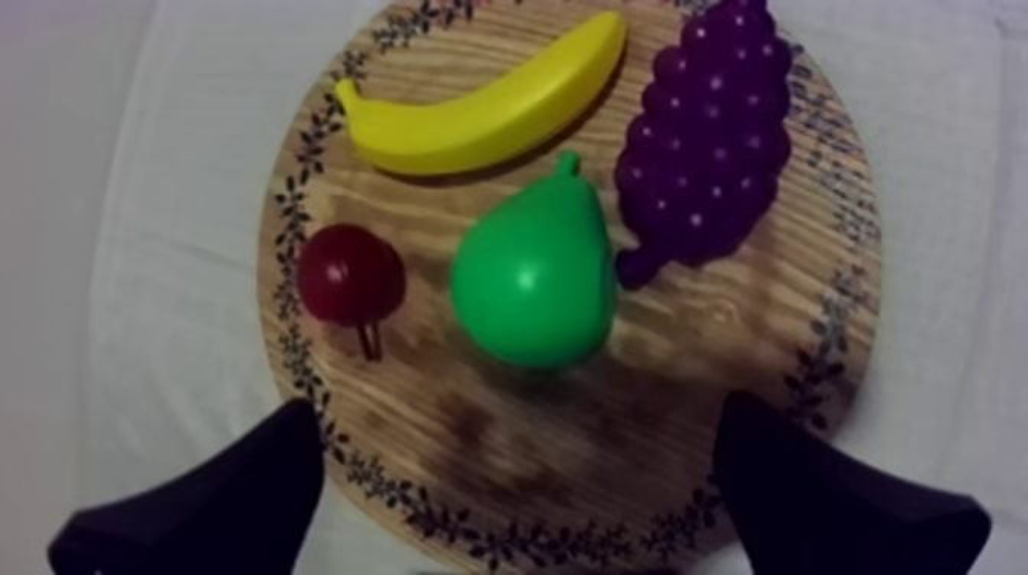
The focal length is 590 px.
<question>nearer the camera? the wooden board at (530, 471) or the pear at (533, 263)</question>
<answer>pear</answer>
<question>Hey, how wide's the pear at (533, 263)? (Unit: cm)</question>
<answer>6.9</answer>
